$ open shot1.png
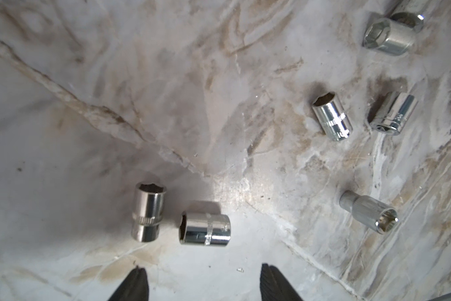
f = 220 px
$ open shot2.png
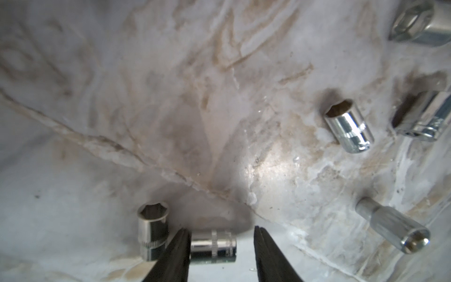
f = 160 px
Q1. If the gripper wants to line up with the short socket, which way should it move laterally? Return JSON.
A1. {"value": "left"}

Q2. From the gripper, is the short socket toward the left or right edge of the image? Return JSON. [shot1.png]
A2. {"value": "right"}

